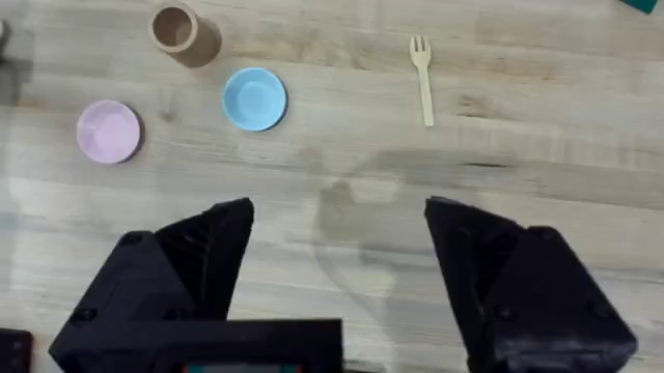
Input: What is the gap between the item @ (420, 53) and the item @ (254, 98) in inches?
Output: 6.3 inches
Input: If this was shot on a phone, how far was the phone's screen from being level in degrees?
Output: 3°
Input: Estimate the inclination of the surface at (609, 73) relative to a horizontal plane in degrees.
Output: 0°
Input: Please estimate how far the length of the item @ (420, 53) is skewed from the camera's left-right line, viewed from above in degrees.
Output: 88°
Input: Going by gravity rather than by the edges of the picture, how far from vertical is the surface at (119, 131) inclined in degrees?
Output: 88°
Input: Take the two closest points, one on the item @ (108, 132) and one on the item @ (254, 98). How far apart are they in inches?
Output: 4.2 inches
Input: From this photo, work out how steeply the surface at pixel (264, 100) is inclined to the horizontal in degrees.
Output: 6°
